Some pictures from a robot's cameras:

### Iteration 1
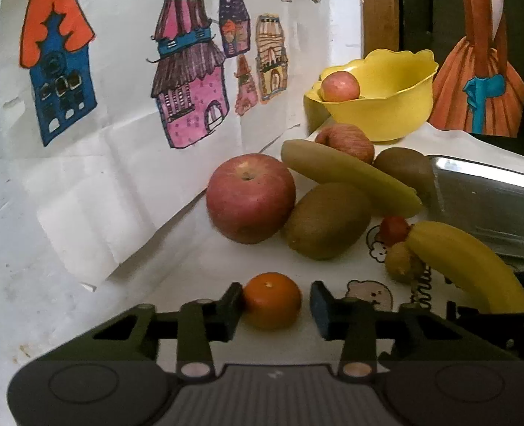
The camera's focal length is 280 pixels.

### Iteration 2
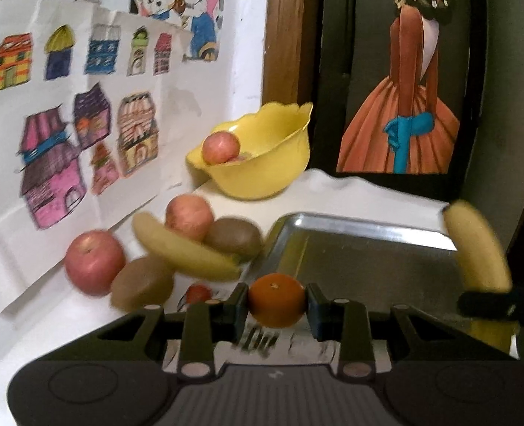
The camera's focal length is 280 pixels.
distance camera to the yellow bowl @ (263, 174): 39.2 cm
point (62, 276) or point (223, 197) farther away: Point (223, 197)
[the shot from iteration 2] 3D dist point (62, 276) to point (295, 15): 60.2 cm
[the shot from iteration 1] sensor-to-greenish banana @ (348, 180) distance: 21.1 cm
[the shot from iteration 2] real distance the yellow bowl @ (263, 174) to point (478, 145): 145.4 cm
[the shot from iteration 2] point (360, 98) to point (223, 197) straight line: 58.0 cm
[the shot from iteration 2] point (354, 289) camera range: 27.1 cm
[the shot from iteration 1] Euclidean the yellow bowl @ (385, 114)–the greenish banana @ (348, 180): 18.0 cm
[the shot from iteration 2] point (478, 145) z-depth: 115.5 cm
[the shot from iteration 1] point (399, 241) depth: 18.8 cm
